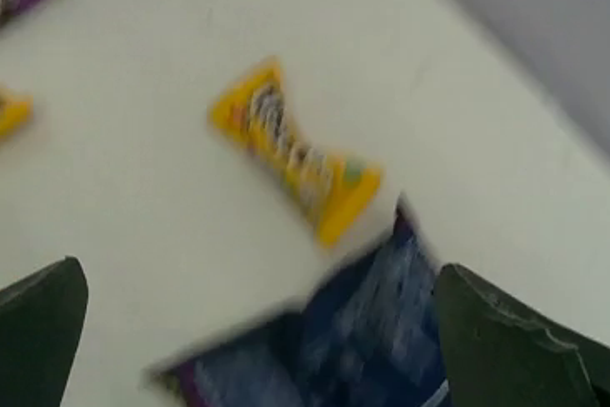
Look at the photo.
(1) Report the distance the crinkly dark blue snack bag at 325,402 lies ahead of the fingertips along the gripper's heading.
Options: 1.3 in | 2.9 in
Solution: 2.9 in
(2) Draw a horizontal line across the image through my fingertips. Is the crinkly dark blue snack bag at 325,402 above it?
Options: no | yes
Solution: no
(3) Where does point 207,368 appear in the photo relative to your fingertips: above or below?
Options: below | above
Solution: below
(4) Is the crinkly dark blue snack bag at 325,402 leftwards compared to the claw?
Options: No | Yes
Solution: No
